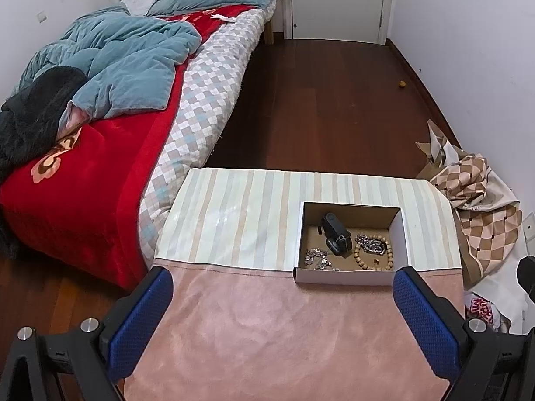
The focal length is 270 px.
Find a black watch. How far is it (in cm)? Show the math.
Pixel: (335, 233)
Edges: (321, 219), (350, 253)
Size in pixels = sqrt((350 - 321)^2 + (253 - 219)^2) = 45 px
Physical size ≈ 7.7 cm
Distance = focal length * physical size / size in pixels = 270 * 7.7 / 45 = 46.2 cm
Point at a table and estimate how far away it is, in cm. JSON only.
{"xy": [279, 365], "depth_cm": 34.0}
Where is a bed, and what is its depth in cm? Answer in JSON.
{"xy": [105, 121], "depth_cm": 65.4}
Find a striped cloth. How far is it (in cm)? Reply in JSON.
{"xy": [236, 217], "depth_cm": 50.6}
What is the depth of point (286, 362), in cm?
34.2
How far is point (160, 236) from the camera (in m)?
0.486
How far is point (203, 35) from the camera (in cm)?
102.2
